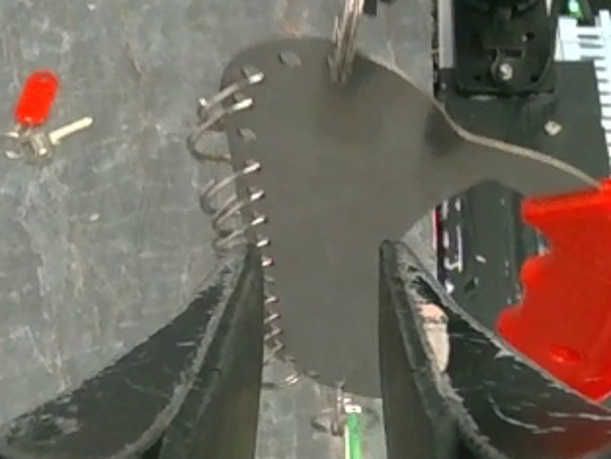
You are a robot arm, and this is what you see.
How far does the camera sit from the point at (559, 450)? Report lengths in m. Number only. 0.07
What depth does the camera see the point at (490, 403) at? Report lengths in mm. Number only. 82
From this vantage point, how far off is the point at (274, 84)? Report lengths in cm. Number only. 14
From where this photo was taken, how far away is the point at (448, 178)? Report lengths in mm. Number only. 150
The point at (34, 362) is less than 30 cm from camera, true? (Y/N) N
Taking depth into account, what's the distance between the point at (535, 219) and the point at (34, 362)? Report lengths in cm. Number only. 43
